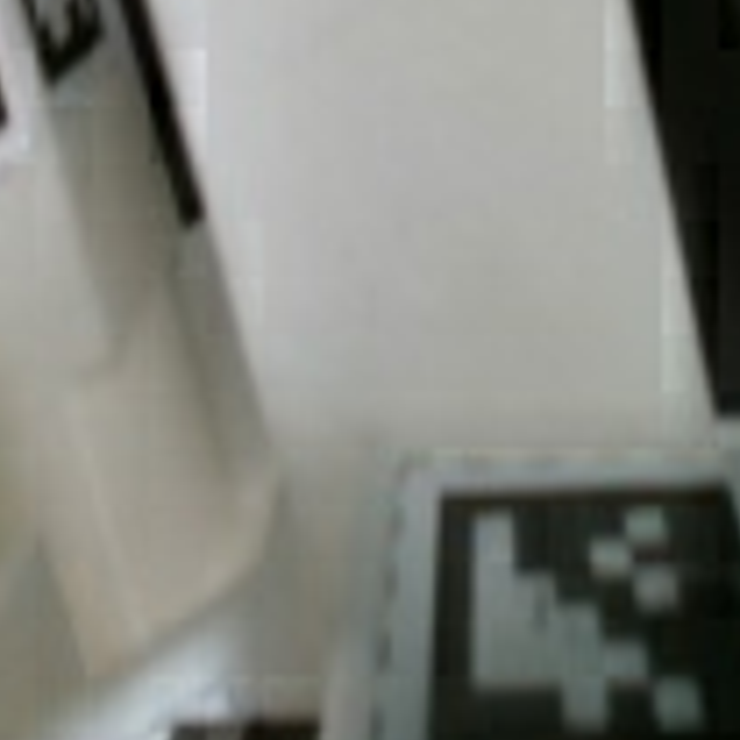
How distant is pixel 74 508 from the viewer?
6.78 inches

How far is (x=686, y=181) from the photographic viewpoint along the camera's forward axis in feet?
0.585

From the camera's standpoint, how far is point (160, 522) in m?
0.174

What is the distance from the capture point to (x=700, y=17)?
17.3 cm

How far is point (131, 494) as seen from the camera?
0.173 meters

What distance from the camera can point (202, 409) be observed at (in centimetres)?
18.5

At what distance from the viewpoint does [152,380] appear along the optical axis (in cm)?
17.7
